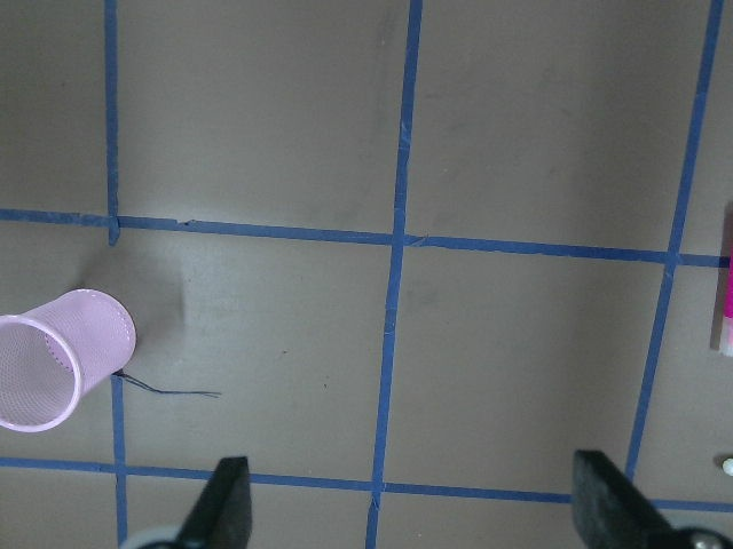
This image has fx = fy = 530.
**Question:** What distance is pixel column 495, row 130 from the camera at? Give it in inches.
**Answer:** 17.3 inches

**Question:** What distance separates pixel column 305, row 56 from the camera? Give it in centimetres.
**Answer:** 42.7 centimetres

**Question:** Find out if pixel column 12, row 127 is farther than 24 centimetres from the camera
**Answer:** yes

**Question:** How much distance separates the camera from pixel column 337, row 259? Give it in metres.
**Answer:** 0.463 metres

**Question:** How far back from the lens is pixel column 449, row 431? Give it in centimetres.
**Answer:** 49.8 centimetres

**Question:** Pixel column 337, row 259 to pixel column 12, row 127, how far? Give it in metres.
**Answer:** 0.293 metres

